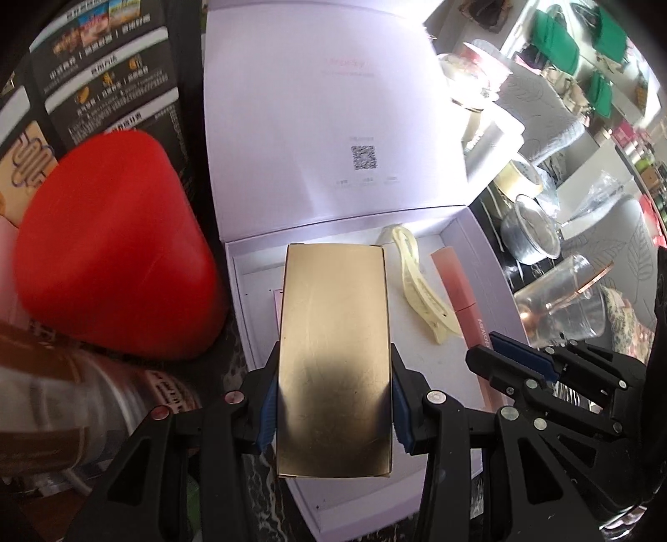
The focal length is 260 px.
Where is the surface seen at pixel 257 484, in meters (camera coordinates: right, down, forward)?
(-0.061, 0.165, 0.154)

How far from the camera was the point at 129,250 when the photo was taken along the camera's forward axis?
0.225 ft

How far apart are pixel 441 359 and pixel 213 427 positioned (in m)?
0.210

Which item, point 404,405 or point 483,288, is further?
point 483,288

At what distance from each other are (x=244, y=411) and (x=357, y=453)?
0.047 m

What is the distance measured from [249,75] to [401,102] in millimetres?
127

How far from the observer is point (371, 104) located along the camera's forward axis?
16.7 cm

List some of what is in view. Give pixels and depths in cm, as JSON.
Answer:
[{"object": "red canister", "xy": [112, 259], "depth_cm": 6.3}, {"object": "open lilac gift box", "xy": [483, 259], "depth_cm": 21.7}, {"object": "gold box", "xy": [335, 346], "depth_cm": 9.6}]

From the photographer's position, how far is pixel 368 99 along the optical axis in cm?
16.6

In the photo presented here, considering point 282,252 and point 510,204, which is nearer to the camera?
point 282,252

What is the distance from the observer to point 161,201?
80 millimetres

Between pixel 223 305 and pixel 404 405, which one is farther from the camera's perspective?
pixel 223 305

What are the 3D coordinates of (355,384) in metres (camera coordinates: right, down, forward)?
(0.009, 0.039, 0.091)

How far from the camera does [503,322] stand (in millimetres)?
205

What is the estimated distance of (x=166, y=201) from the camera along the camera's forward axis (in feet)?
0.274

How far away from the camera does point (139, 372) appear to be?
0.359 ft

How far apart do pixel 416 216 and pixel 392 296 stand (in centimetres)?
7.6

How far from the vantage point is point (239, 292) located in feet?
0.549
